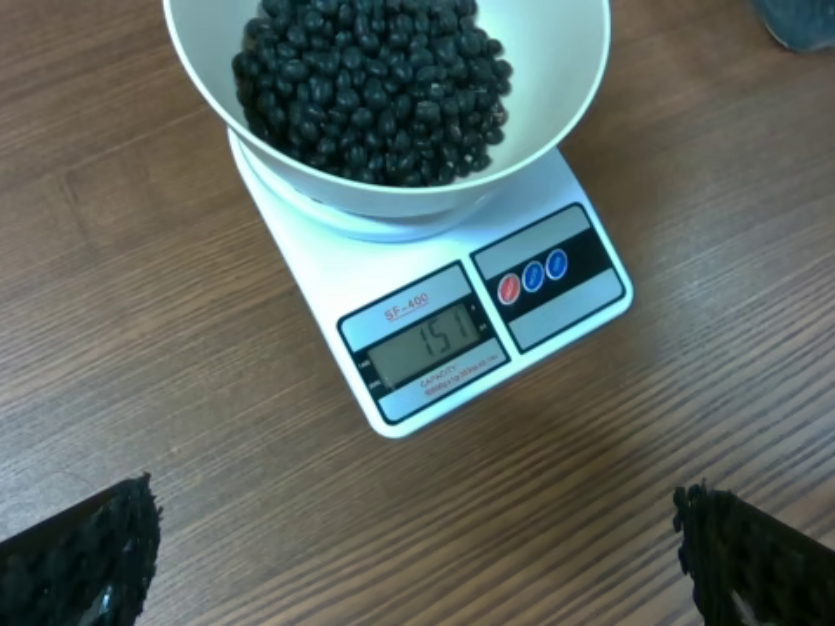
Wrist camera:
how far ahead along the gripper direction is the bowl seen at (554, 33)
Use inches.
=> 8.3 in.
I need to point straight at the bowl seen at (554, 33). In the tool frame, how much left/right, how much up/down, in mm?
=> Right: 54 mm; up: 74 mm.
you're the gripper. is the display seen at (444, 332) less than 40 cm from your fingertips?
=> Yes.
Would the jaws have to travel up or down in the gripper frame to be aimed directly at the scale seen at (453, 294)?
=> Down.
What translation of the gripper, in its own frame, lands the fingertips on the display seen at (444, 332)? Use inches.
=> Right: 0.2 in; down: 2.2 in; forward: 6.6 in.
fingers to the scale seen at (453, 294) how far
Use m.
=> 0.183 m.
